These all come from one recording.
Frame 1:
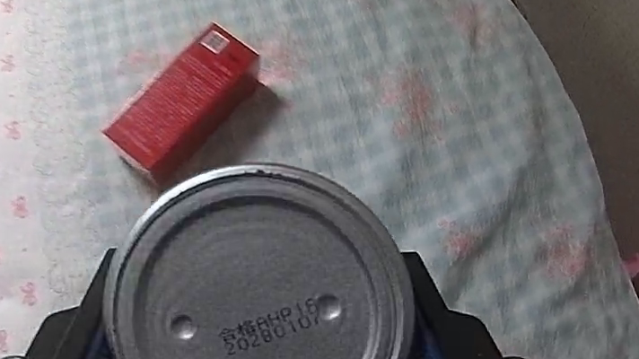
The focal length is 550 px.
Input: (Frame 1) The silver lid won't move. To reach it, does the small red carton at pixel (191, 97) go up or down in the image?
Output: down
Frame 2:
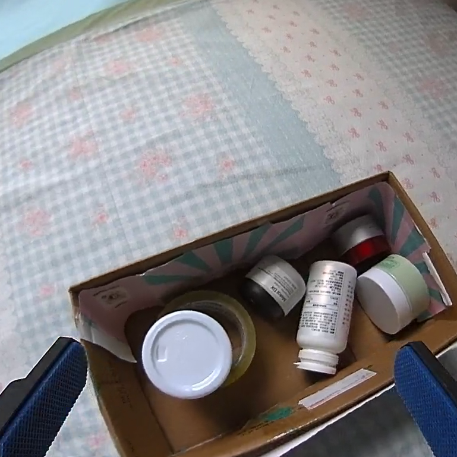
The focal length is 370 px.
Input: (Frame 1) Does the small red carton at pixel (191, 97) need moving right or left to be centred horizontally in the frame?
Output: right
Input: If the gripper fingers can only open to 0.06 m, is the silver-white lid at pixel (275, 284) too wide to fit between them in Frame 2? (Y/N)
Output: N
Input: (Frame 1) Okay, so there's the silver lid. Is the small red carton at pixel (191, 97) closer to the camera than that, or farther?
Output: farther
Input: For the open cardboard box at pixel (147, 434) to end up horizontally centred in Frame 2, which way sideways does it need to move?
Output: right
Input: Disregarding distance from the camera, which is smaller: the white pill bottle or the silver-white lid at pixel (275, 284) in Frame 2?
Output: silver-white lid
